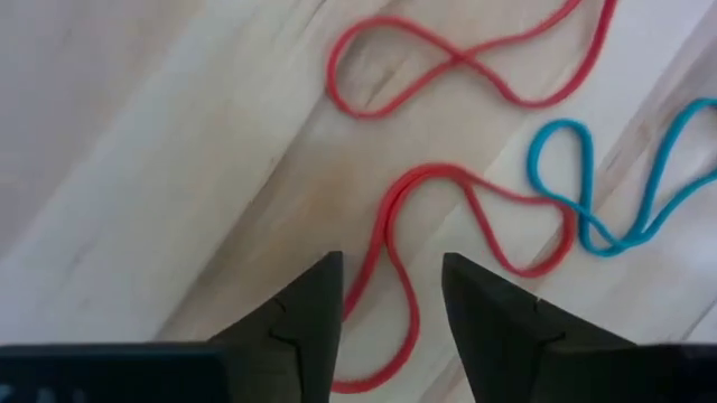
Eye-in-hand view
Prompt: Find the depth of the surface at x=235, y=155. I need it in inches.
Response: 3.7 inches.

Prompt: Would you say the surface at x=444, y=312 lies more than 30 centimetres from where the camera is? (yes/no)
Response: No.

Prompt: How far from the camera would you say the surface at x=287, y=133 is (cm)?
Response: 9.8 centimetres.

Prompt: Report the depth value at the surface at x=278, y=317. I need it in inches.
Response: 2.6 inches.

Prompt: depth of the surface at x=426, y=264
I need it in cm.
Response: 12.4 centimetres.

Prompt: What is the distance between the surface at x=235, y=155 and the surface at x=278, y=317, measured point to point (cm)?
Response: 4.8 centimetres.

